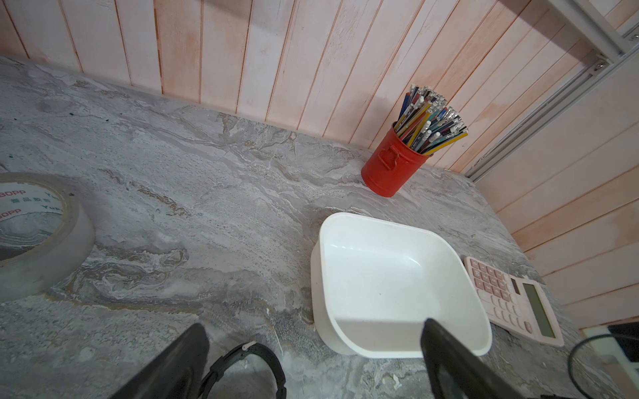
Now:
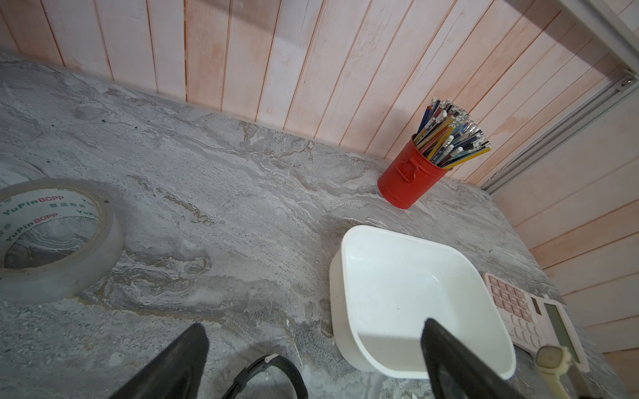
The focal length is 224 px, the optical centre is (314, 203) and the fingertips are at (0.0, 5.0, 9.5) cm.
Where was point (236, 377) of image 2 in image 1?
[212, 366]
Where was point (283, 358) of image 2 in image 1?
[262, 345]
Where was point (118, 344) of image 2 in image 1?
[89, 339]
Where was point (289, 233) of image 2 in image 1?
[270, 224]
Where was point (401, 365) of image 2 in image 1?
[381, 348]
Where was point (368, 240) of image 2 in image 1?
[348, 227]
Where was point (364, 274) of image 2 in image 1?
[344, 260]
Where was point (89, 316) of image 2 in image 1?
[56, 312]
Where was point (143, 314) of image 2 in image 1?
[116, 308]
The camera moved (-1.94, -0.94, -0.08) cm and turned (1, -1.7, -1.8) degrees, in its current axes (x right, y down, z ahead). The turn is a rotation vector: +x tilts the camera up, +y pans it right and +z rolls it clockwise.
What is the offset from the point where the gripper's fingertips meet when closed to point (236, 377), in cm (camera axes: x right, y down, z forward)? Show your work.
Match in image 1: (212, 366)
Lens distortion: small
Corrected for the turn = (212, 366) rotated by (-1, 1.7, 1.8) degrees = (214, 367)
Disparity in x = 214 − 236 = -22 px
Pixels from centre = 214 − 314 = -100 px
Depth = (focal length × move right − pixels from centre × move ahead) / disparity = (224 × (-1.94) − (-100) × (-0.08)) / (-22) = (-434.56 − 8) / (-22) = -442.56 / (-22) = 20.1 cm
Right of the camera ≈ -7.0 cm
Down from the camera ≈ 14.6 cm
From the fingertips = (right, down, depth) − fingertips = (-7.0, 14.6, 20.1) − (0.0, 5.0, 9.5) = (-7.0, 9.6, 10.6) cm
Is that point where the fingertips would close? no
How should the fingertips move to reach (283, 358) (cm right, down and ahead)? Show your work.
Match in image 1: (262, 345)
Lens distortion: small
Corrected for the turn = (262, 345) rotated by (-1, 1.7, 1.8) degrees = (264, 348)
Disparity in x = 264 − 283 = -19 px
Pixels from centre = 264 − 314 = -50 px
Depth = (focal length × move right − pixels from centre × move ahead) / disparity = (224 × (-1.94) − (-50) × (-0.08)) / (-19) = (-434.56 − 4) / (-19) = -438.56 / (-19) = 23.1 cm
Right of the camera ≈ -3.1 cm
Down from the camera ≈ 14.9 cm
From the fingertips = (right, down, depth) − fingertips = (-3.1, 14.9, 23.1) − (0.0, 5.0, 9.5) = (-3.1, 9.9, 13.6) cm
Is that point where the fingertips would close? no
